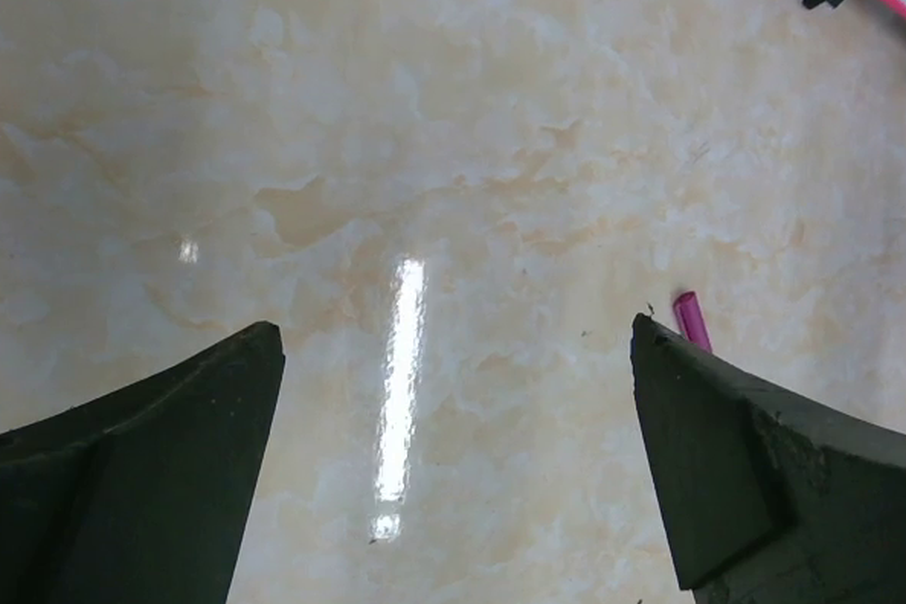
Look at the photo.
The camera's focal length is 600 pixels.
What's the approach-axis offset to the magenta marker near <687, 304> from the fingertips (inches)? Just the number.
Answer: 5
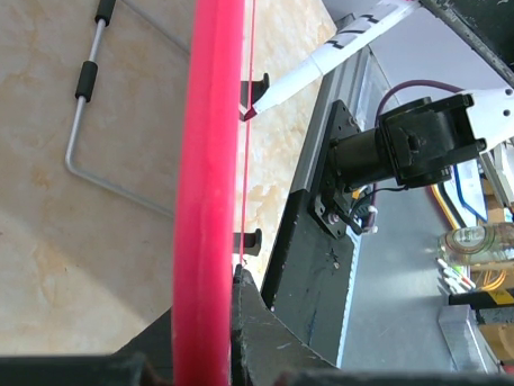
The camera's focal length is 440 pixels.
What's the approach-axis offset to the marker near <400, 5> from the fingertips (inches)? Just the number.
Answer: 3
